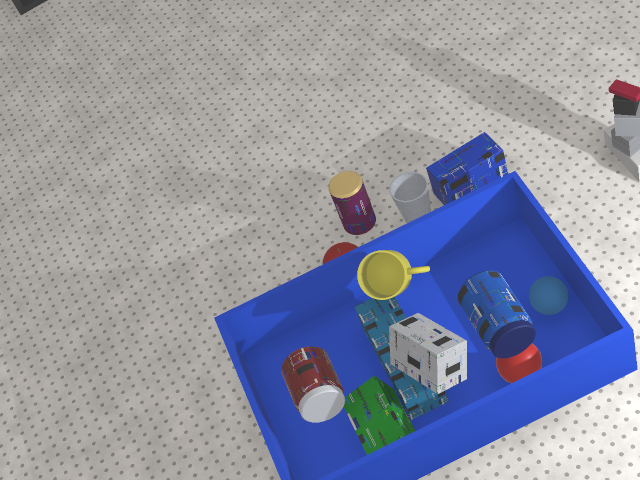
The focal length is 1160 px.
The nearer to the camera, of the spot at pixel column 105, row 20 and the spot at pixel column 68, row 309, is the spot at pixel column 68, row 309.
As the crow flies, the spot at pixel column 105, row 368 to the jar at column 313, row 384 is 0.51 meters.
Relative to the camera, the box at column 467, row 168 sits at a depth of 2.17 meters.
From where the picture was taken, the jar at column 313, row 384 is about 1.90 meters away.
The real-world distance between the cup at column 411, row 195 and the box at column 467, row 168 is approximately 0.12 meters.
The spot at pixel column 357, row 109 sits 2.46 meters from the camera.
In this image, the depth of the spot at pixel column 105, row 368 is roughly 2.21 meters.
